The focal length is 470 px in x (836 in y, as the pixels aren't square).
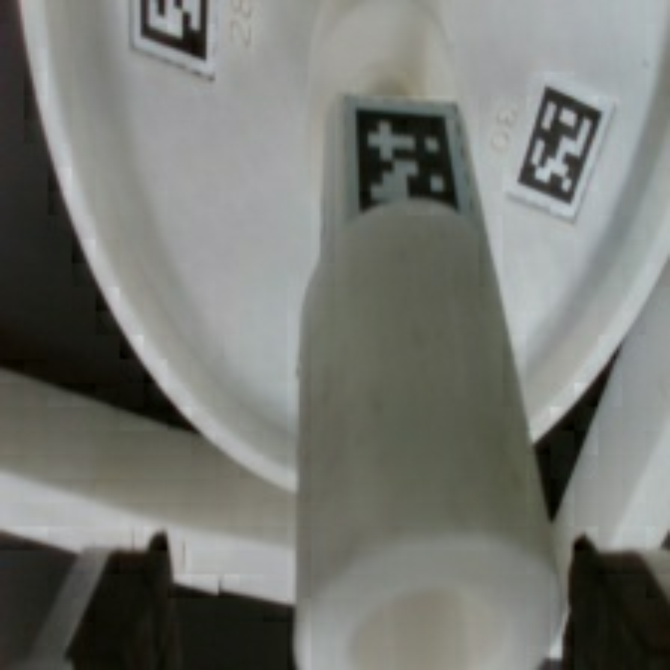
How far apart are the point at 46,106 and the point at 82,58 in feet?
0.044

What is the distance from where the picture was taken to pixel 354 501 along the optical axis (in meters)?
0.070

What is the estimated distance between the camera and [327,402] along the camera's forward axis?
0.081 metres

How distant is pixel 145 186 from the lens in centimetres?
16.5

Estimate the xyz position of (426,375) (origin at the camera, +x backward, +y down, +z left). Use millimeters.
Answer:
(-75, 4, -14)

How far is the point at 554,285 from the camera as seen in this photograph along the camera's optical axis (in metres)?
0.179

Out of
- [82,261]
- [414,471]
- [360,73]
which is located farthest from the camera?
[82,261]

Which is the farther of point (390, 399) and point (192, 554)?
point (192, 554)

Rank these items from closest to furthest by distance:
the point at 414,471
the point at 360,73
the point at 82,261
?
the point at 414,471, the point at 360,73, the point at 82,261

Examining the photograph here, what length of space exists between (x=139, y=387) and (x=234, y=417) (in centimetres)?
4.3

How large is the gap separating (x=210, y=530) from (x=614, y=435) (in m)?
0.160

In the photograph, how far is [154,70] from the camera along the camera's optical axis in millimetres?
151

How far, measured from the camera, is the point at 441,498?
2.65 inches

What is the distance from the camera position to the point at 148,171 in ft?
0.534

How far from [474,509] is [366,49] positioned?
0.096 metres

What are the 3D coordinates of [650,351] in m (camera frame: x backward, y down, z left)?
(-0.168, 0.004, -0.110)

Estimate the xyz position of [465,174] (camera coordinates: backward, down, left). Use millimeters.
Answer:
(-99, -18, -26)

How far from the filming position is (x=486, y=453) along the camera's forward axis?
71 mm

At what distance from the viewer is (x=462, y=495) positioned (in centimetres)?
6.8

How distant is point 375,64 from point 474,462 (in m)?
0.091

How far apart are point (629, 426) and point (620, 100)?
68 millimetres

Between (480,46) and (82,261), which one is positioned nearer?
(480,46)

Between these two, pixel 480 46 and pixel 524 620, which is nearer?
pixel 524 620
